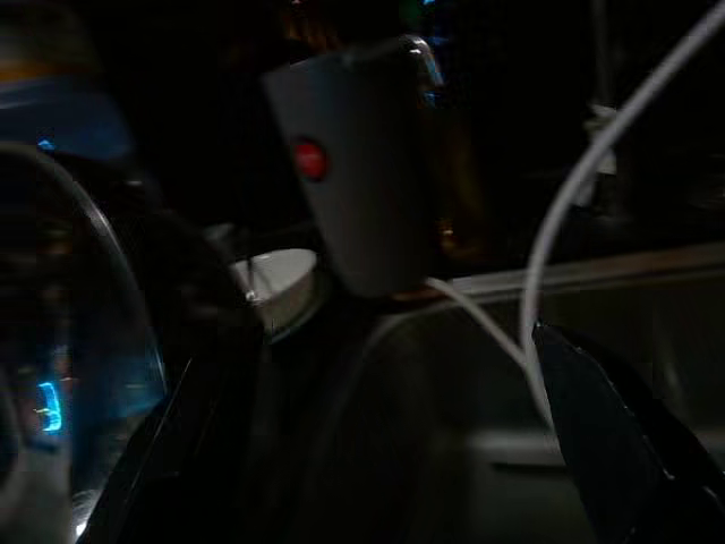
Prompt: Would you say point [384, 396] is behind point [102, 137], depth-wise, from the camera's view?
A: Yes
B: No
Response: B

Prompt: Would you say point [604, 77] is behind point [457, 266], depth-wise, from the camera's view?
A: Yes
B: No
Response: B

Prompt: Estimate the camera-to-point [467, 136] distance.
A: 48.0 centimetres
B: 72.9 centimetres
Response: A

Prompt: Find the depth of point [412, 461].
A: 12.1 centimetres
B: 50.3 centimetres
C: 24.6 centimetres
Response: B

